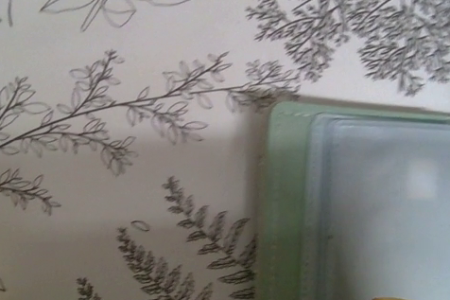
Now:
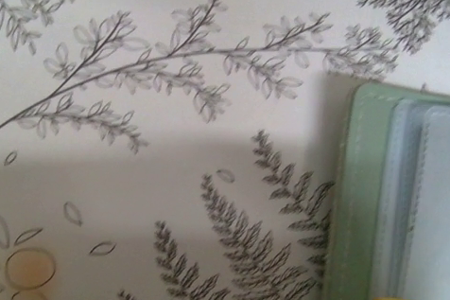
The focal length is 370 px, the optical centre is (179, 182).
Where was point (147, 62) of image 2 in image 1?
[50, 125]
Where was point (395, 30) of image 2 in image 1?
[295, 60]
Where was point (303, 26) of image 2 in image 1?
[203, 67]
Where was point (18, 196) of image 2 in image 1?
out of view
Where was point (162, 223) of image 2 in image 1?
[83, 279]
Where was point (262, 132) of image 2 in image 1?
[172, 178]
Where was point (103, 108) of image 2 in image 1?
[12, 175]
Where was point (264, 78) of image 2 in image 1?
[168, 124]
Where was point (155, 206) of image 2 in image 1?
[75, 264]
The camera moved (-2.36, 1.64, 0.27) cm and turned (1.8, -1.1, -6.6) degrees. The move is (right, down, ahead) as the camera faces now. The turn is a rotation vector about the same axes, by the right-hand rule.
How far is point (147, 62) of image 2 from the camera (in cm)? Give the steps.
In image 1: (50, 125)
Lens distortion: small
With the camera's turn undone = (50, 125) rotated by (-1.8, 1.1, 6.6) degrees = (65, 123)
Shift in x = 65 − 147 = -82 px
Pixels from centre = 65 − 179 = -114 px
Depth = (focal length × move right − pixels from centre × move ahead) / shift = (370 × (-2.36) − (-114) × 0.27) / (-82) = (-873.2 − (-30.78)) / (-82) = -842.42 / (-82) = 10.3 cm
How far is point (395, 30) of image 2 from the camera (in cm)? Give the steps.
In image 1: (295, 60)
Lens distortion: small
With the camera's turn undone = (295, 60) rotated by (-1.8, 1.1, 6.6) degrees = (314, 86)
Shift in x = 314 − 395 = -81 px
Pixels from centre = 314 − 179 = 135 px
Depth = (focal length × move right − pixels from centre × move ahead) / shift = (370 × (-2.36) − 135 × 0.27) / (-81) = (-873.2 − 36.45) / (-81) = -909.65 / (-81) = 11.2 cm
